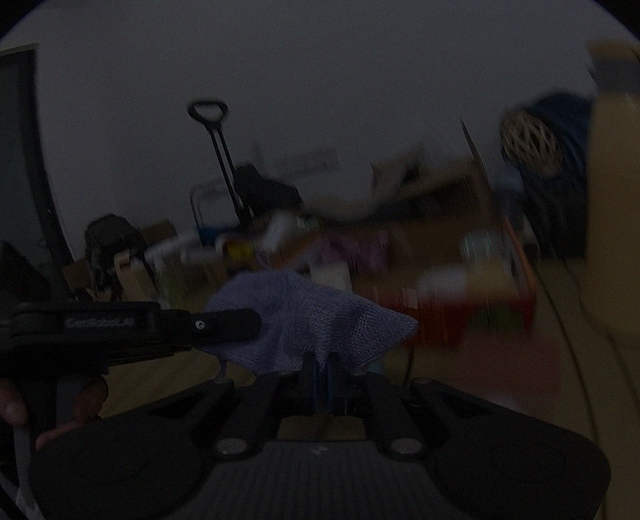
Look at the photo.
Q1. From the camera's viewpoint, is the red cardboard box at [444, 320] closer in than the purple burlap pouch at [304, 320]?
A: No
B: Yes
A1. A

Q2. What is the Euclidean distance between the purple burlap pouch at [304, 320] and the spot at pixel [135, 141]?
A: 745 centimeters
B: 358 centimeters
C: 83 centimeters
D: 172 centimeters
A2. D

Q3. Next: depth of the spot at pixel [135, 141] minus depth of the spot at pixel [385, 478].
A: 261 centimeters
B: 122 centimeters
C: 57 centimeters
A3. B

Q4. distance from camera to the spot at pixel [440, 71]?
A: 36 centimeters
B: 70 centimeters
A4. B

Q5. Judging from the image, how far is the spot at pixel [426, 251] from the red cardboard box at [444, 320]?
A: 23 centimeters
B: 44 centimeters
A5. A

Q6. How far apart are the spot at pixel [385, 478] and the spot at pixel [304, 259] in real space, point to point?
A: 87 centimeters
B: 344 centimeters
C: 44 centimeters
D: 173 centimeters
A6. C

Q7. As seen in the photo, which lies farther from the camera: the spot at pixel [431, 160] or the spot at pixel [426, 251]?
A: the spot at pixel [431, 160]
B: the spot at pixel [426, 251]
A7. A

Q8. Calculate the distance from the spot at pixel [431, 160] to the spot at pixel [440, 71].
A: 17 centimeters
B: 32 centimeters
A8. B

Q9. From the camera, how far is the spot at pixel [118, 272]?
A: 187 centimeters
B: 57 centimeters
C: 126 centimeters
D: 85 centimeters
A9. B

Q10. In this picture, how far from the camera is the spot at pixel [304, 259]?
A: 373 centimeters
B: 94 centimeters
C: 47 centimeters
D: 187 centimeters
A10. C

